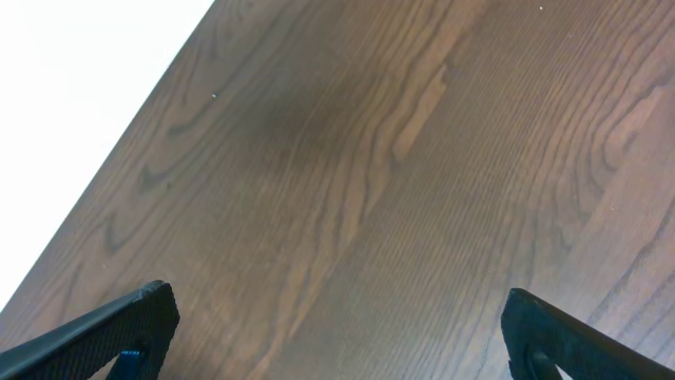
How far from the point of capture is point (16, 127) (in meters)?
0.359

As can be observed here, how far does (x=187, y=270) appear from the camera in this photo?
40.8 centimetres

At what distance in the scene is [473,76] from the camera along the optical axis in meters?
0.373

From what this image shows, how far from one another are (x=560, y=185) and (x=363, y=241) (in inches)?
7.88

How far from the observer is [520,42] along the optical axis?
36.8 centimetres

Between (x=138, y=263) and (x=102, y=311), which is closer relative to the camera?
(x=102, y=311)

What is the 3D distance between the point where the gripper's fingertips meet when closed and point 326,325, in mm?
281

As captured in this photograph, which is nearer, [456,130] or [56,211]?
[456,130]

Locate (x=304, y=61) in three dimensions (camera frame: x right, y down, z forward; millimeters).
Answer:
(-38, -160, 431)

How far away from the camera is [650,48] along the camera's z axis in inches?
13.16

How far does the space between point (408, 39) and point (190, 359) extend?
446mm

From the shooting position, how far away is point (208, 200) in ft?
1.386

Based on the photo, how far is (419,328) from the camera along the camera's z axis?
33.2 centimetres

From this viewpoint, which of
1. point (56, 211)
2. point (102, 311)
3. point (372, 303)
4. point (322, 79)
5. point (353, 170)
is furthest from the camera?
point (56, 211)

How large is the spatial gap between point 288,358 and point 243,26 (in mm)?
422

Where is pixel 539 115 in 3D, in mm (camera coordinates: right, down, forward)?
(209, -75, 347)

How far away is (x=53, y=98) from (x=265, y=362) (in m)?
0.372

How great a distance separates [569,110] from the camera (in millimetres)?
341

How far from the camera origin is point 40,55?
13.72 inches

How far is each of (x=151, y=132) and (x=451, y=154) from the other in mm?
393

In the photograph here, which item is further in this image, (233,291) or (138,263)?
(138,263)

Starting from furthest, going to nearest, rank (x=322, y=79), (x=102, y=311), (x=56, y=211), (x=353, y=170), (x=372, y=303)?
(x=56, y=211)
(x=322, y=79)
(x=353, y=170)
(x=372, y=303)
(x=102, y=311)

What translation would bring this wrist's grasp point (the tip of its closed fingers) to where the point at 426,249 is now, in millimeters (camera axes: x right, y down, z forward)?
(93, 27, 251)

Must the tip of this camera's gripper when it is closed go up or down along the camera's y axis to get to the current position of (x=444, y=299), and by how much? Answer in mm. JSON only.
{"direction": "down", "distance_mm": 73}

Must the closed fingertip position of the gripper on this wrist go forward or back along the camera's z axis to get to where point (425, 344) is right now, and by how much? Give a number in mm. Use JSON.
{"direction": "forward", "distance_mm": 233}

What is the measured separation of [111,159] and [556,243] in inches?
21.66

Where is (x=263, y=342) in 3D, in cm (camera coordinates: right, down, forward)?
(-7.7, 16.6, 36.7)
